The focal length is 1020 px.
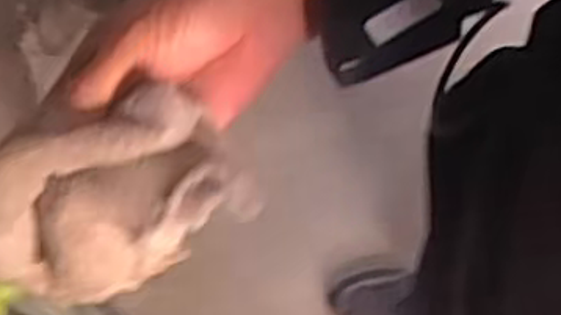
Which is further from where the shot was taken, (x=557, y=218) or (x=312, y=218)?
(x=312, y=218)

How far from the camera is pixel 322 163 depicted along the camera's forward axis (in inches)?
58.07

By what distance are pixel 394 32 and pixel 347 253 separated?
1017 mm

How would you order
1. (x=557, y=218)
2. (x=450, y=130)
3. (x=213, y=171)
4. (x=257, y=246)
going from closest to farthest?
(x=557, y=218) < (x=213, y=171) < (x=450, y=130) < (x=257, y=246)

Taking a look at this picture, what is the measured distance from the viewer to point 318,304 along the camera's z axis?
4.740ft

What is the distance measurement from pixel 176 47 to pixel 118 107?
1.62 inches

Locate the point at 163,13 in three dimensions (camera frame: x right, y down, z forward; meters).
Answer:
(-0.056, -0.069, 0.488)

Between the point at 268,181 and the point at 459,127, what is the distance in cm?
92.8

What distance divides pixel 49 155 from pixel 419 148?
3.475ft

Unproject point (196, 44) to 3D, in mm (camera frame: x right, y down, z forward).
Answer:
(-41, -55, 493)

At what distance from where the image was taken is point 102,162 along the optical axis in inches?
18.66

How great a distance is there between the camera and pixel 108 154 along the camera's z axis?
47.1 centimetres

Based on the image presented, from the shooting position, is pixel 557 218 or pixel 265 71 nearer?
pixel 557 218

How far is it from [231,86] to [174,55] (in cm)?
3.5

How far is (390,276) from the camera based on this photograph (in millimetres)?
1442

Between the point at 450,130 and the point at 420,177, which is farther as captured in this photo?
the point at 420,177

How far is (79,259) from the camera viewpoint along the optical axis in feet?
1.654

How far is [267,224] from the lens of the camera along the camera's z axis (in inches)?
57.37

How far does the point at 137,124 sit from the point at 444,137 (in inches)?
7.21

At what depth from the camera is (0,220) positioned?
48.6cm

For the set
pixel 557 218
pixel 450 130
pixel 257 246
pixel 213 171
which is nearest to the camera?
pixel 557 218

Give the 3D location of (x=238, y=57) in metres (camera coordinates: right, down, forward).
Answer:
(-0.020, -0.050, 0.502)

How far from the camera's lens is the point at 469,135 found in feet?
1.735
